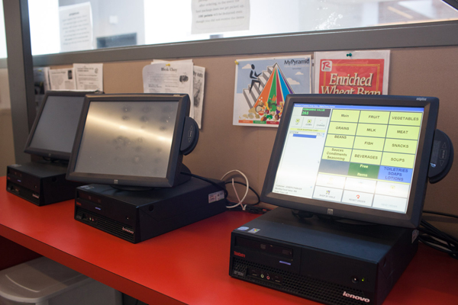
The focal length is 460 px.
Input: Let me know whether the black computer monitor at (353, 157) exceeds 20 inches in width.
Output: no
